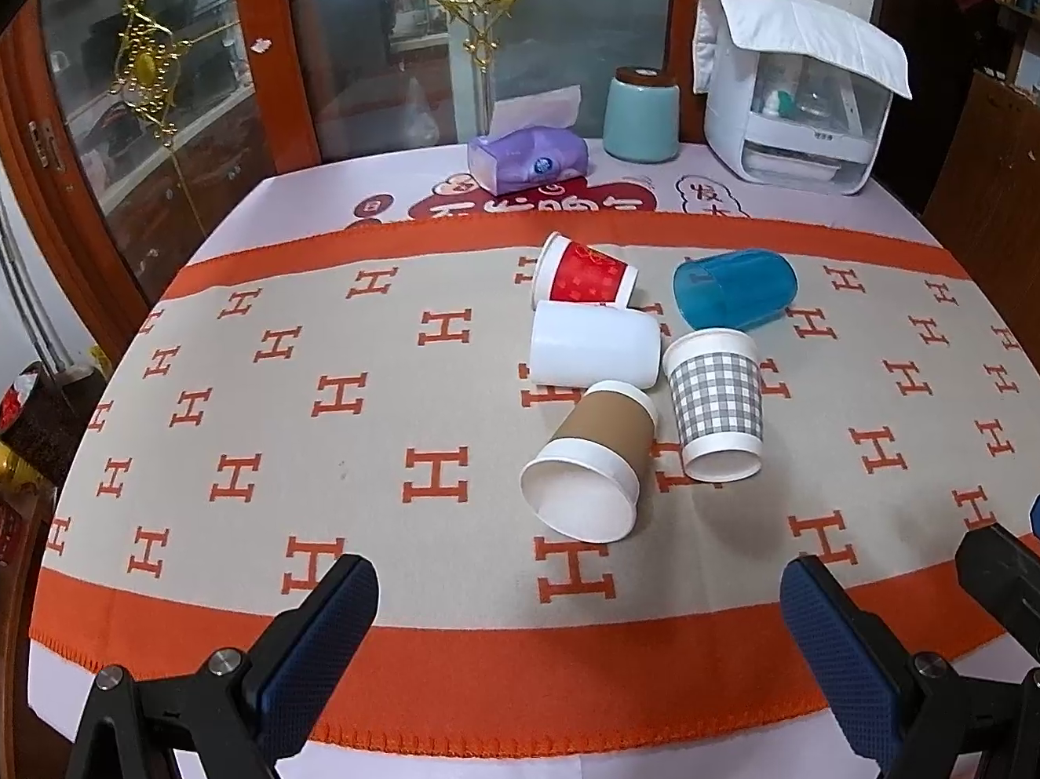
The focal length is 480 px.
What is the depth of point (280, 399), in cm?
36.3
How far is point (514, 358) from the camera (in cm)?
39.3
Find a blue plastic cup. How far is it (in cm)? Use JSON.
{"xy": [740, 289], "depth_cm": 37.6}
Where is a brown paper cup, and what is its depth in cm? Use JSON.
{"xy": [578, 485], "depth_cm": 31.1}
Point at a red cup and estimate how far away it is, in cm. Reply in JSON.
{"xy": [574, 272], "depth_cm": 37.5}
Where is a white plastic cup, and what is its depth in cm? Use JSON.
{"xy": [578, 347], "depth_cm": 33.6}
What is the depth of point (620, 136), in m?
0.613
